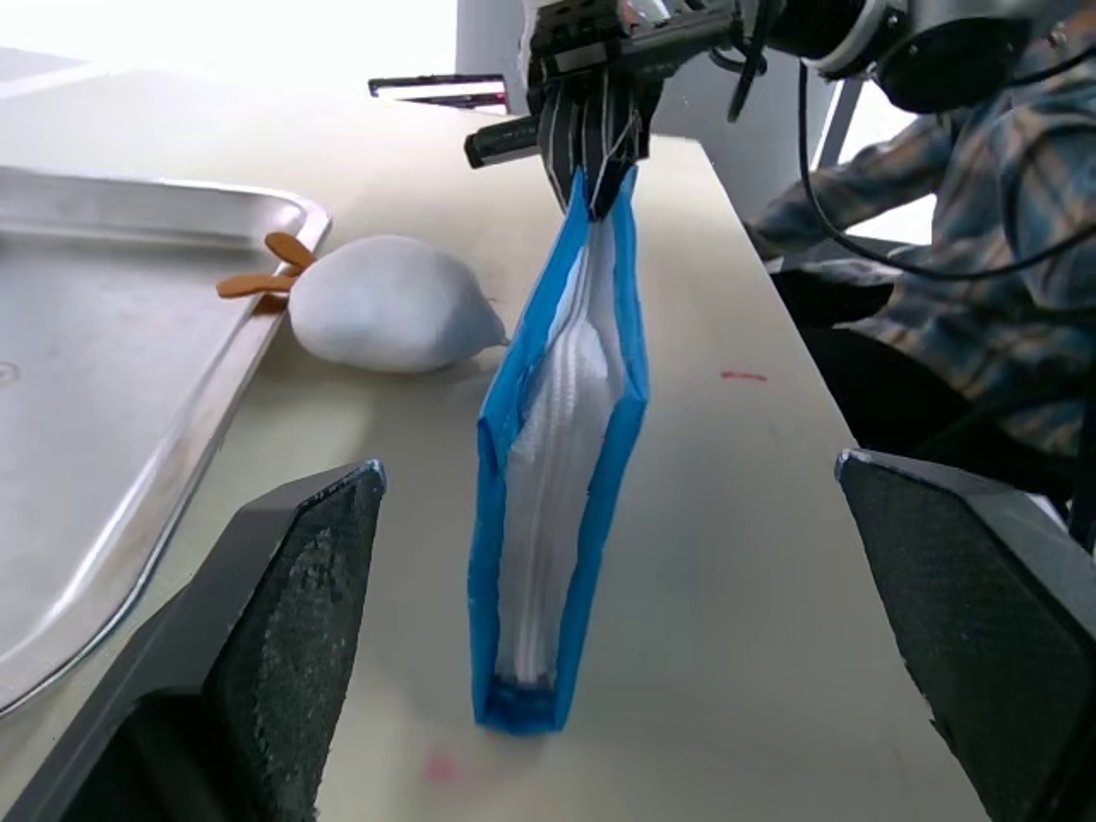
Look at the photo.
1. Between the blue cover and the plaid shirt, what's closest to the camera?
The blue cover.
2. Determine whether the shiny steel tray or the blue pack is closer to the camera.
The blue pack.
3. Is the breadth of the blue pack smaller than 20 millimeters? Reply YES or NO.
NO.
